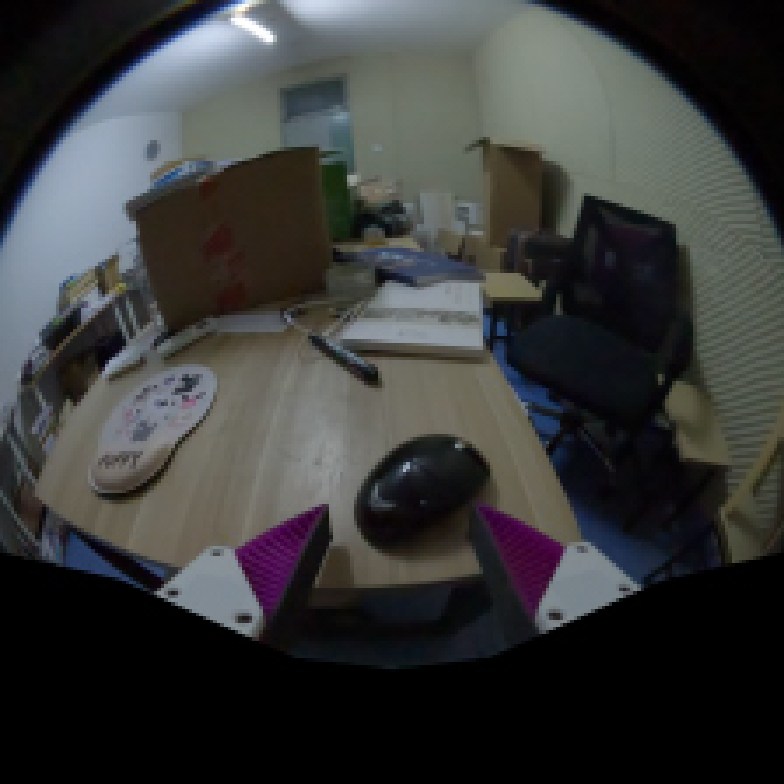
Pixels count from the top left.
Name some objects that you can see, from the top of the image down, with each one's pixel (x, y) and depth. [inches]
1. green box: [334, 169], 33.3 in
2. brown cardboard box: [512, 173], 58.6 in
3. brown cardboard box: [243, 236], 19.0 in
4. brown cardboard box: [474, 243], 85.1 in
5. blue book: [411, 267], 22.9 in
6. clear plastic container: [358, 278], 19.9 in
7. wooden stool: [502, 292], 51.3 in
8. white book: [446, 316], 16.2 in
9. black office chair: [621, 337], 35.7 in
10. black pen: [351, 362], 13.6 in
11. black computer mouse: [418, 481], 7.3 in

